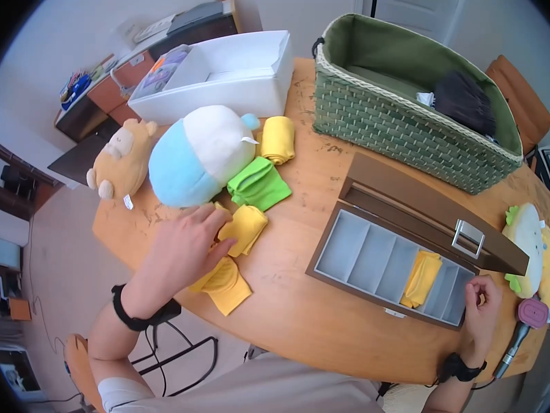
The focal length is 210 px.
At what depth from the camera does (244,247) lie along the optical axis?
341mm

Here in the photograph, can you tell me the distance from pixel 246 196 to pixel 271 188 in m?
0.05

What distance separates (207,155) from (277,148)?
0.401 feet

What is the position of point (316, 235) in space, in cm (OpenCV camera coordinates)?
(7.0, 4.9, 35.3)

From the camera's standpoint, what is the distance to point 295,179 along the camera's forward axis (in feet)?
1.25

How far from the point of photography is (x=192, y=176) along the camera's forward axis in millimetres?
308

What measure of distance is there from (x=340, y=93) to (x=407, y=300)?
0.34 metres

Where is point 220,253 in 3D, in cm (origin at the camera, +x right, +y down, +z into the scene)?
(-7.6, 6.4, 28.0)

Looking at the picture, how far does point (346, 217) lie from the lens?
1.004ft

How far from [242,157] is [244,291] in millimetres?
219

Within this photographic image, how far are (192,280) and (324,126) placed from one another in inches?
13.29

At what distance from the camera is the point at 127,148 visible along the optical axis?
1.223ft

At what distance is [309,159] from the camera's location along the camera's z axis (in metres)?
0.39

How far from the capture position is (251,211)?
333mm

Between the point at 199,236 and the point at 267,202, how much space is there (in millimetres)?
150

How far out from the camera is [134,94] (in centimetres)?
38.3

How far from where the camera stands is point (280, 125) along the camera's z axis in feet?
1.21

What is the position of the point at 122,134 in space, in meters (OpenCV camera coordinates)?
(-0.364, -0.174, 0.382)
